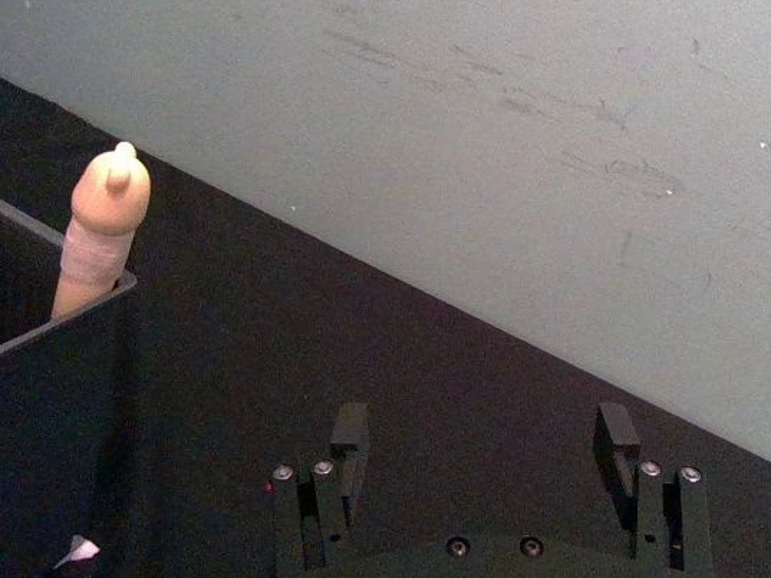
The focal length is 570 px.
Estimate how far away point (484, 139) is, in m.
0.405
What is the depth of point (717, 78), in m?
0.350
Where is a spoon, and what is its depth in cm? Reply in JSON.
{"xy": [105, 228], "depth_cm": 14.2}
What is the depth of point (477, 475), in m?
0.308
